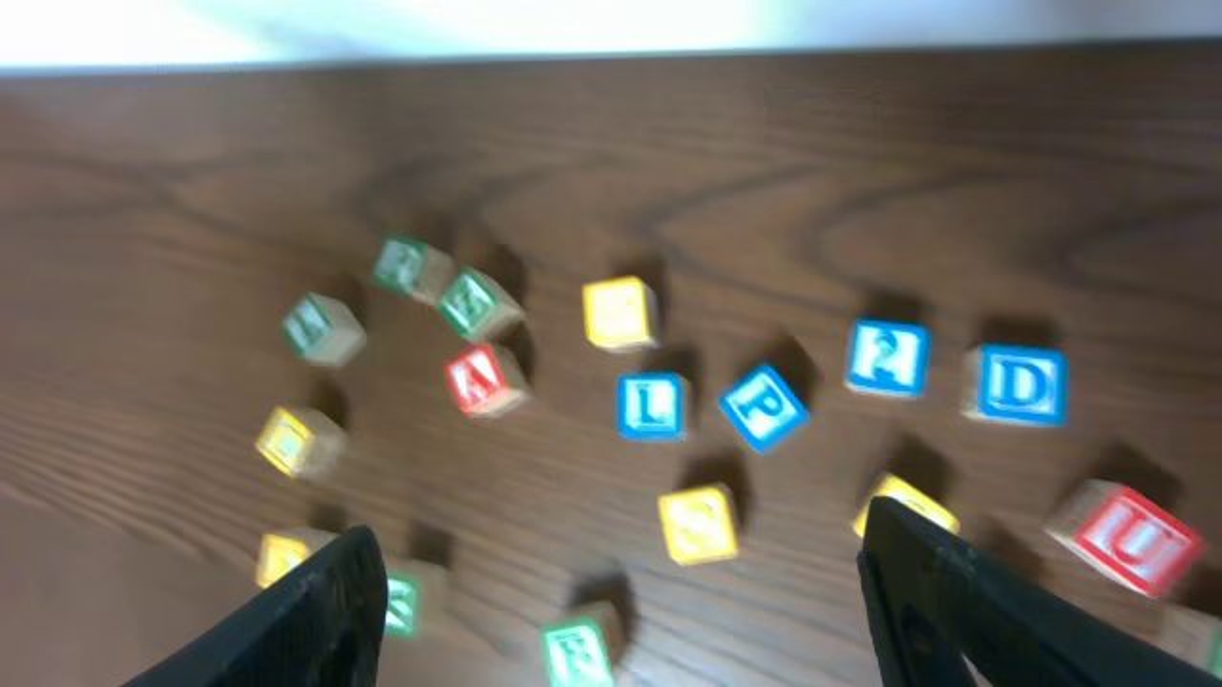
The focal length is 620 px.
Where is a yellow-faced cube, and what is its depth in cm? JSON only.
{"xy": [697, 508], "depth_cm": 28.7}
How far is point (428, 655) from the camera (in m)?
0.351
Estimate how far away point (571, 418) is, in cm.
34.5
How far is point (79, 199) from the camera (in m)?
0.505
